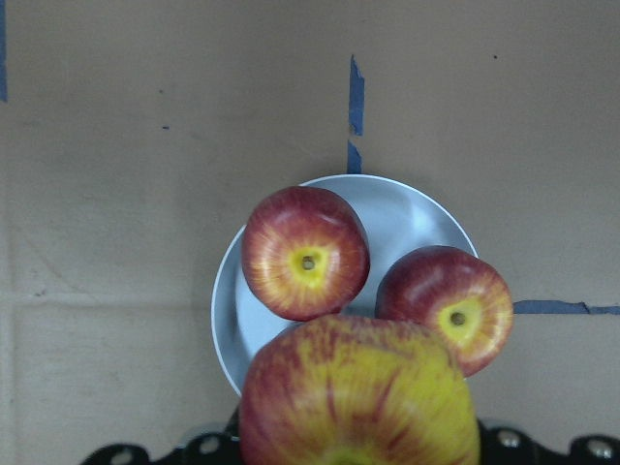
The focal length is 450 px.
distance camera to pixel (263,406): 4 in.
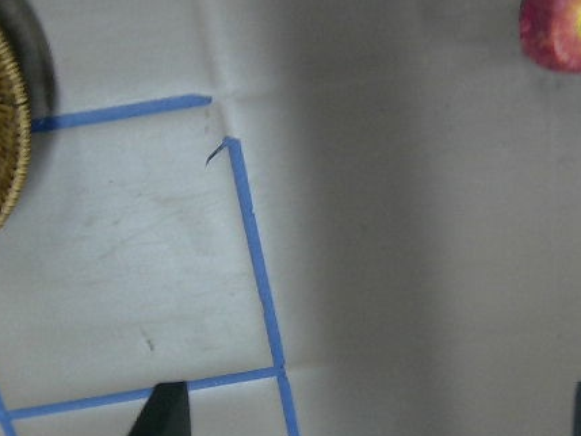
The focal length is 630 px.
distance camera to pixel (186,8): 17 in.
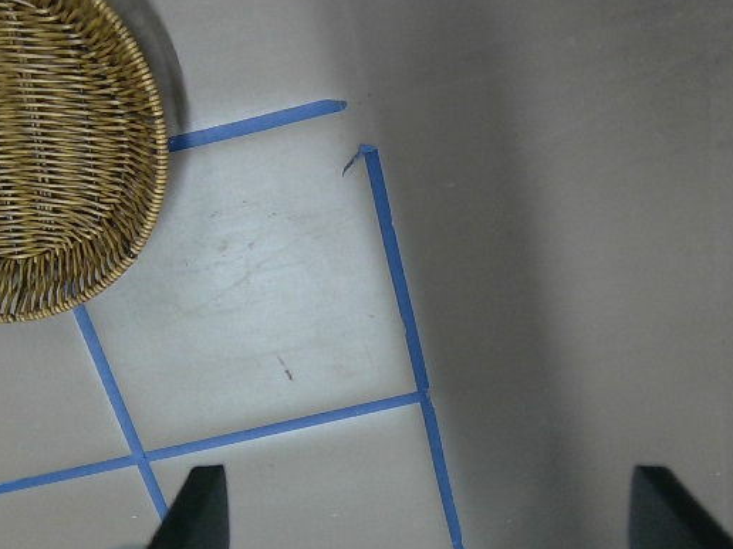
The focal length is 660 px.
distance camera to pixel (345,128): 18 in.
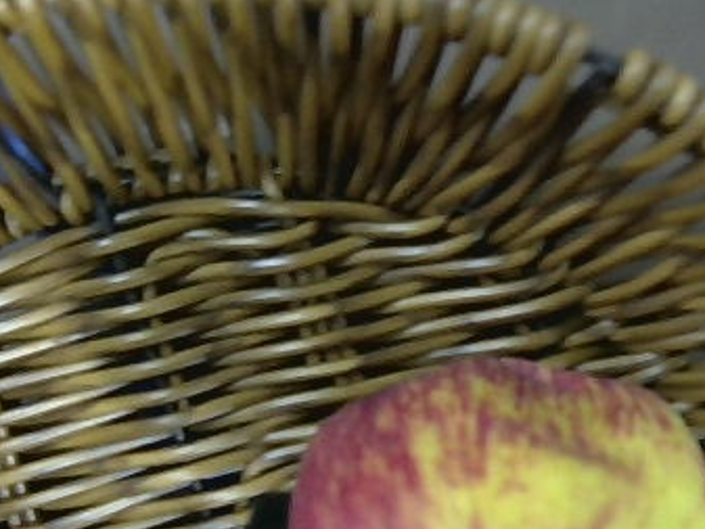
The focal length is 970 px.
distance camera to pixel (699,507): 5 in.
